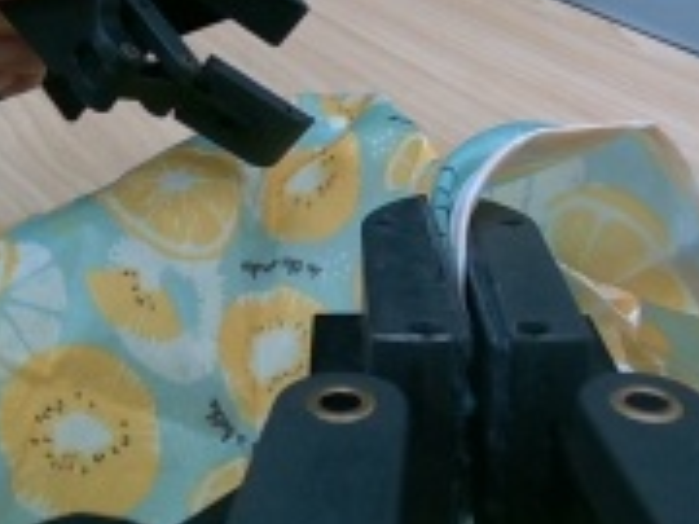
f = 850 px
Q: Find the distance between pixel [227, 13] and the camera. Spell it out.
A: Three hundred thirty-six millimetres.
Q: Is pixel [681, 452] set back farther from the camera than pixel [452, 312]? Return a boolean.
A: False
Q: Are the camera and pixel [316, 522] less than 40 millimetres apart? Return a boolean.
A: False
